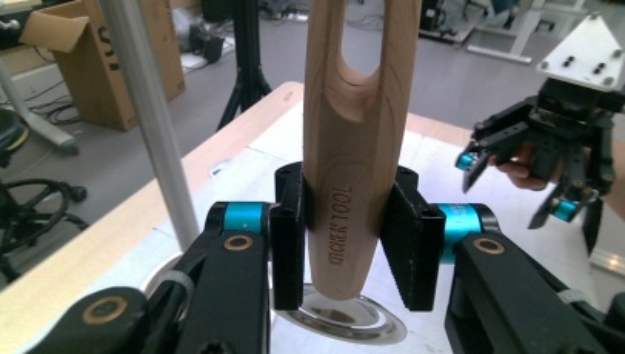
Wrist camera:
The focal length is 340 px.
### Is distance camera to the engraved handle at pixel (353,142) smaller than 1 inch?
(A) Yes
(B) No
(B)

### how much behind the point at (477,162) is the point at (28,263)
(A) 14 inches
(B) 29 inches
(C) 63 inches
(B)

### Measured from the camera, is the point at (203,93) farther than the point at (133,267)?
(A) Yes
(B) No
(A)

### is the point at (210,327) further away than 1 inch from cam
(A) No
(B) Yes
(B)

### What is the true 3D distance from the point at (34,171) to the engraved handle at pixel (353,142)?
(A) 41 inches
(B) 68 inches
(B)

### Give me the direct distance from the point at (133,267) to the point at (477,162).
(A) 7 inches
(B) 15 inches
(B)

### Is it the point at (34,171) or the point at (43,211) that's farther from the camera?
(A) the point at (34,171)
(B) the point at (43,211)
(A)

